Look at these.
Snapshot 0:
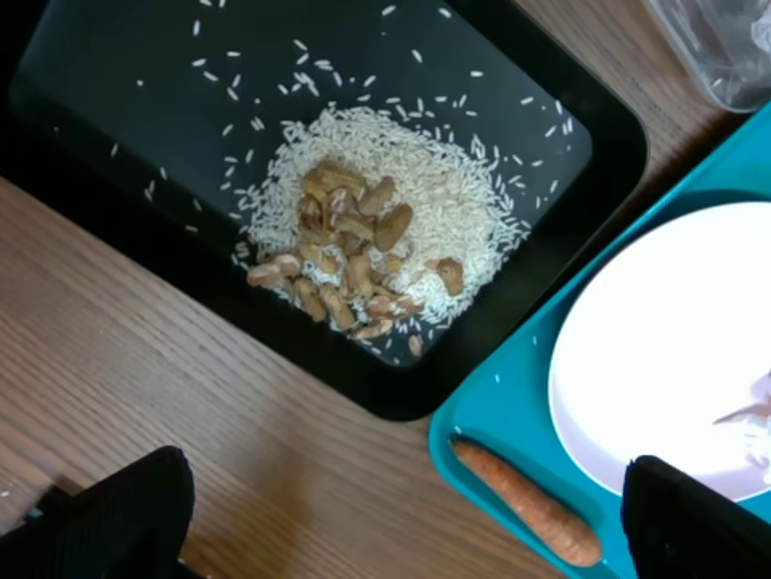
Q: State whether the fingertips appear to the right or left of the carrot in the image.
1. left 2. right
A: 1.
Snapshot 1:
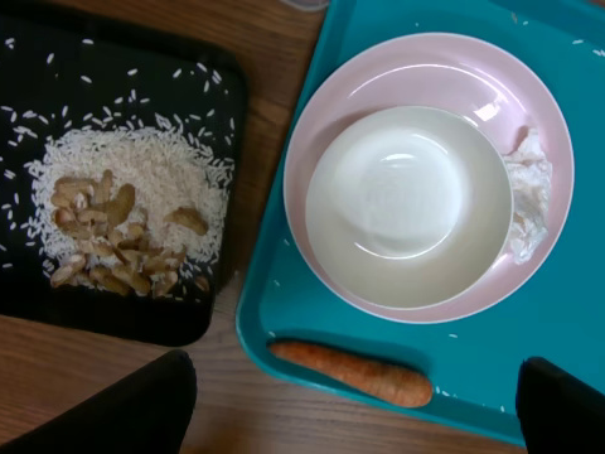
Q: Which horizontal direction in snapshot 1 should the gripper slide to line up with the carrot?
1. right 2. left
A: 1.
